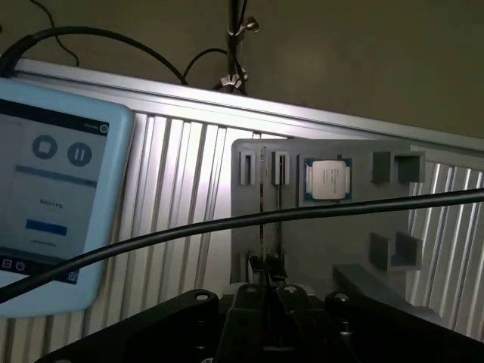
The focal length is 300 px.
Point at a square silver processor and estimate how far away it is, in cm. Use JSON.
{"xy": [328, 175], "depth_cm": 32.4}
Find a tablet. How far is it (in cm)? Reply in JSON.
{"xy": [64, 141], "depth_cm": 29.0}
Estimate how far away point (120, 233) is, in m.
0.334
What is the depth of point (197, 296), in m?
0.107
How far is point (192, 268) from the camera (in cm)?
34.3
